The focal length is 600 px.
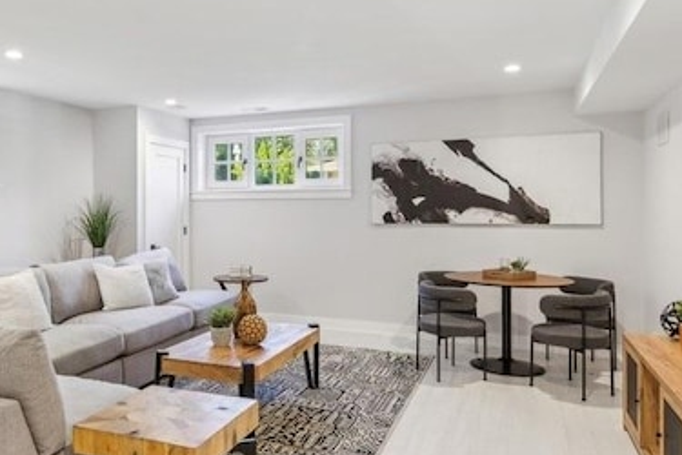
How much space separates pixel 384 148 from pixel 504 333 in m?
2.21

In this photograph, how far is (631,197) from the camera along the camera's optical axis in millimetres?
5519

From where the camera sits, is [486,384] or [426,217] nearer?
[486,384]

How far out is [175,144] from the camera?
659cm

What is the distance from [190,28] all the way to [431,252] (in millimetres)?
3329

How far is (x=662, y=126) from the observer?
477 centimetres

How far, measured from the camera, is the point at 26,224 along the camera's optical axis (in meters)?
5.14

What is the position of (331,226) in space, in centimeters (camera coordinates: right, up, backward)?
(-12, 0, -632)

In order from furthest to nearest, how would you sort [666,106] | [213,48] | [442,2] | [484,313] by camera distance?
[484,313]
[666,106]
[213,48]
[442,2]

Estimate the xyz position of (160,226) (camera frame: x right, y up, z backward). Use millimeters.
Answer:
(-1953, 10, -6277)

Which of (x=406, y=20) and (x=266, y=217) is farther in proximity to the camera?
(x=266, y=217)

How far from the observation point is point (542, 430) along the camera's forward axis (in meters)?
3.62

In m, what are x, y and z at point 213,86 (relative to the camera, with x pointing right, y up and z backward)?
(-1.11, 1.21, -5.12)

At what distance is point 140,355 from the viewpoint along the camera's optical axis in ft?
12.7

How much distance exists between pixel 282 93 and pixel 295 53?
132 cm

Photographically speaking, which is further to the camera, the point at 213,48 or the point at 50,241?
the point at 50,241

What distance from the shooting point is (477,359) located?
5227 millimetres

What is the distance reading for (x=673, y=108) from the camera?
4496 millimetres

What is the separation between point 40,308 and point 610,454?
3394 mm

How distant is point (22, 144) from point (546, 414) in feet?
15.5

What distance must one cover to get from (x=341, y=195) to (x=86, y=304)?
293 cm

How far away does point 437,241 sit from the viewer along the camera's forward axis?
598cm

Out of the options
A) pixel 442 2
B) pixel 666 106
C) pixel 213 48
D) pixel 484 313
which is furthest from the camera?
pixel 484 313
